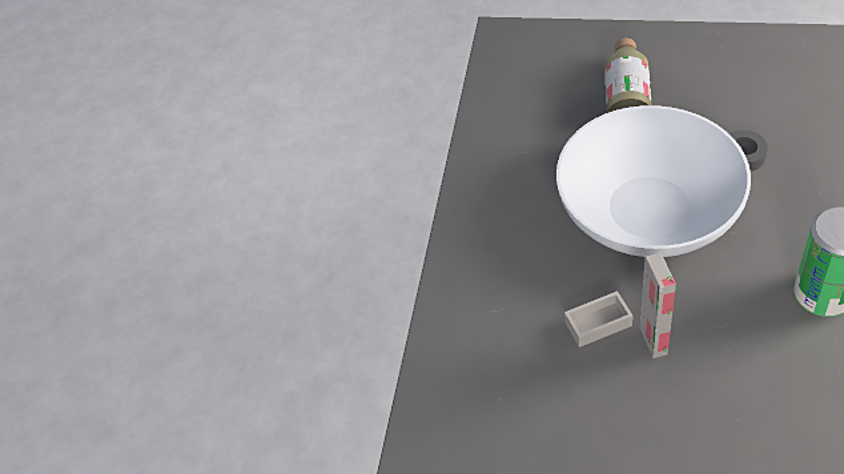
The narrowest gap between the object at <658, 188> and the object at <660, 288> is 2.3 inches.
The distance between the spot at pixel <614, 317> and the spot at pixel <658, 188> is 8.1 inches.
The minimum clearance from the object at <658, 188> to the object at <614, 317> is 1.8 inches.
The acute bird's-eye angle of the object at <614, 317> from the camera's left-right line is 20 degrees.
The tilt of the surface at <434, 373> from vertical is 90 degrees.
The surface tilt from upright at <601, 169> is 58 degrees.
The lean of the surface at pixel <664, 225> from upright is 90 degrees.
